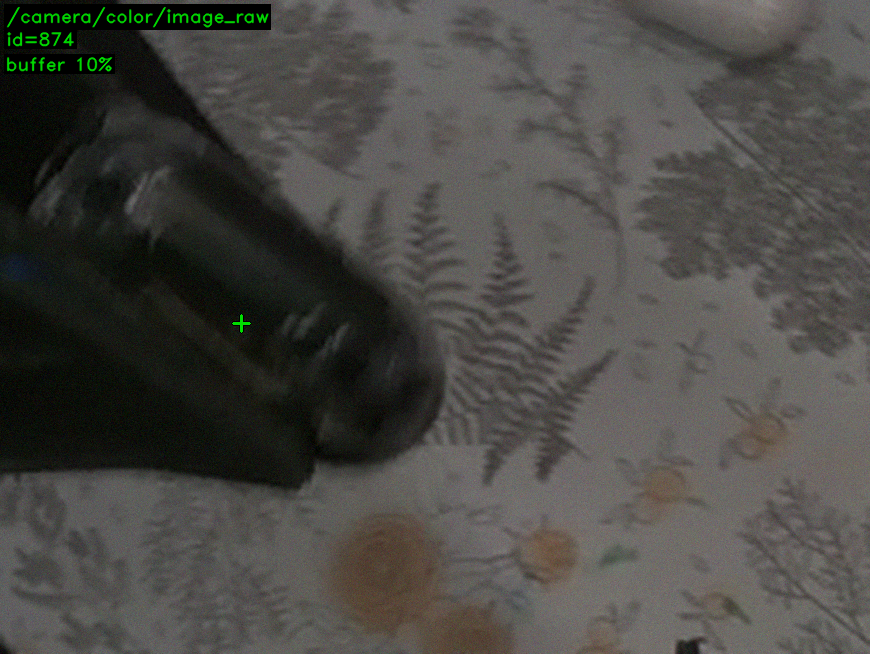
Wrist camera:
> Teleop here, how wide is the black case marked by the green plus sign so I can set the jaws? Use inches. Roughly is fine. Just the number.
1
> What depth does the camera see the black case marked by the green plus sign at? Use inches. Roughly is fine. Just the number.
8
